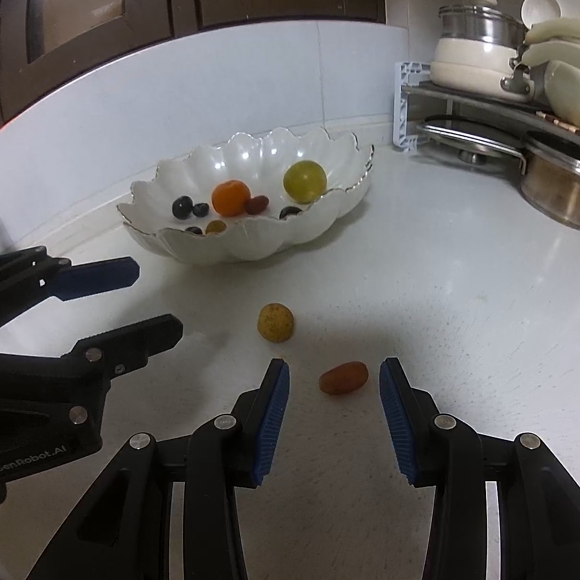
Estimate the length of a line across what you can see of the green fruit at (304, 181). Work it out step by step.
Real size: about 4.6 cm
Opposite edges: (288, 193), (322, 168)
Size in the image = sqrt((322 - 288)^2 + (193 - 168)^2) = 42 px
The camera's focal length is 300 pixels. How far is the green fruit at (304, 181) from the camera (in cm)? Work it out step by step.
Depth = focal length * real size / size in the image = 300 * 4.6 / 42 = 32.9 cm
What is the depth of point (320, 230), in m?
0.25
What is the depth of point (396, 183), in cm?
38.6
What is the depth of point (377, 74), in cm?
42.7
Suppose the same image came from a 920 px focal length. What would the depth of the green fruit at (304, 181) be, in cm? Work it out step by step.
Depth = focal length * real size / size in the image = 920 * 4.6 / 42 = 100.8 cm
